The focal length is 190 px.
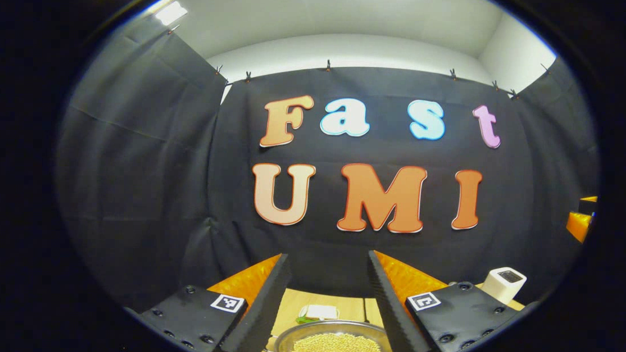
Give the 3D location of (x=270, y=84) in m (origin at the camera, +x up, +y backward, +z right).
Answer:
(0.665, -0.994, -0.282)

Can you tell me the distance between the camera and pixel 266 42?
1.794m

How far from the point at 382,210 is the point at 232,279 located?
0.624 metres

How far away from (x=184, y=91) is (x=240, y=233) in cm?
90.9

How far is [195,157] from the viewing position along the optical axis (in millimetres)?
782

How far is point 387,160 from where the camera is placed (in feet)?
2.197

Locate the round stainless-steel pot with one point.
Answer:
[335,347]

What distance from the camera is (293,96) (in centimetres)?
90.0

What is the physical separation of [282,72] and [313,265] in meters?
1.278

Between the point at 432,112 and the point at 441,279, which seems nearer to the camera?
the point at 441,279

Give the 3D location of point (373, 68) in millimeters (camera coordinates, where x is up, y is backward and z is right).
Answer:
(704, -822, 340)

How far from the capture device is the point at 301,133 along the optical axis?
814mm

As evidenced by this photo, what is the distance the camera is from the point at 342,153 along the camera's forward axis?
2.404 feet

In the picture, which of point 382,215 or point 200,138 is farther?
point 200,138

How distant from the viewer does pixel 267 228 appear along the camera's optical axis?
76.4cm

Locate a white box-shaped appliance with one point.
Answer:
[504,282]

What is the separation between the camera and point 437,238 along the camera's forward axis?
0.551m

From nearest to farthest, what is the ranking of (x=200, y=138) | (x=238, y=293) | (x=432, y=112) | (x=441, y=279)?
1. (x=238, y=293)
2. (x=441, y=279)
3. (x=432, y=112)
4. (x=200, y=138)

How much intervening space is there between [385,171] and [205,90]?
3.701 feet
